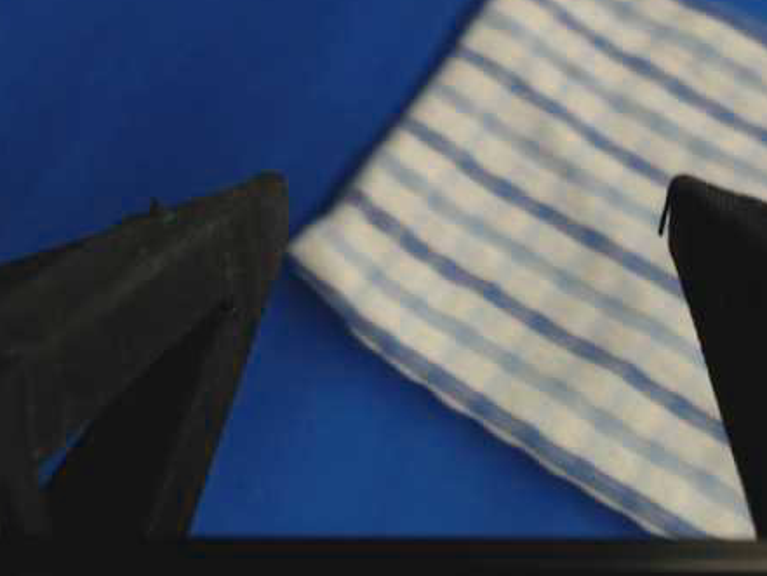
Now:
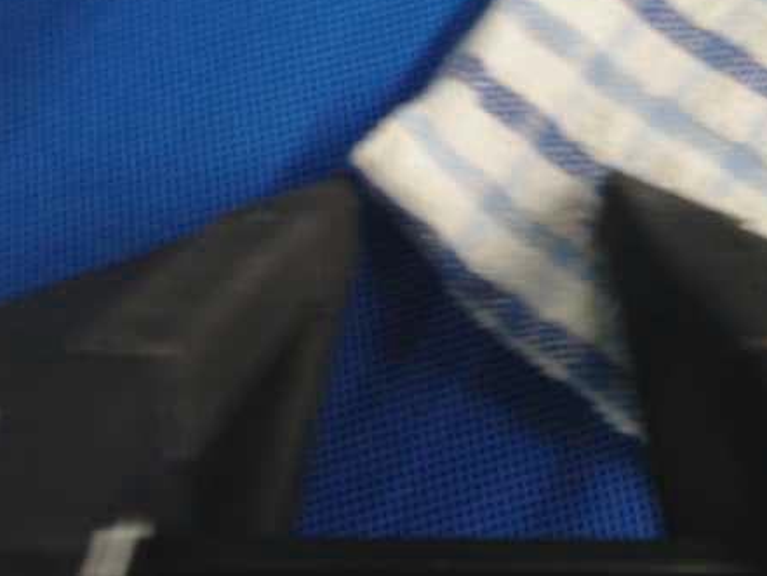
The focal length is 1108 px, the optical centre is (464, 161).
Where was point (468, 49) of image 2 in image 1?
[356, 186]
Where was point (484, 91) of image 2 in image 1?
[367, 211]
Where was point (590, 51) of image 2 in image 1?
[431, 188]
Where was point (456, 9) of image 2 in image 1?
[348, 165]
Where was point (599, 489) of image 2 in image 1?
[440, 443]
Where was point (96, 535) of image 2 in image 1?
on the gripper
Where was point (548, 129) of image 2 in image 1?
[408, 235]
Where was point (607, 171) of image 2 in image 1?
[443, 259]
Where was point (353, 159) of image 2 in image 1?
[287, 249]
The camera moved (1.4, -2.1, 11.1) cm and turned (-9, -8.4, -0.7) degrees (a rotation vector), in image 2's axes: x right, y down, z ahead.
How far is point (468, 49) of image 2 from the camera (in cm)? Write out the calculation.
In image 1: (356, 186)
Lens distortion: small
Corrected for the turn = (356, 186) rotated by (9, 8.4, 0.7) degrees = (520, 11)
Disparity in x = 520 - 468 = 52 px
Pixels from centre = 520 - 464 = 56 px
Depth = (focal length × move right - pixels from centre × move ahead) / disparity = (1108 × 1.4 - 56 × 11.1) / 52 = (1551.2 - 621.6) / 52 = 929.6 / 52 = 17.9 cm
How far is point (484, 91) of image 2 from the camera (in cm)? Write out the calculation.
In image 1: (367, 211)
Lens distortion: small
Corrected for the turn = (367, 211) rotated by (9, 8.4, 0.7) degrees = (530, 36)
Disparity in y = 36 - 91 = -55 px
Pixels from centre = 36 - 161 = -125 px
Depth = (focal length × move down - pixels from centre × move ahead) / disparity = (1108 × (-2.1) - (-125) × 11.1) / (-55) = (-2326.8 - (-1387.5)) / (-55) = -939.3 / (-55) = 17.1 cm
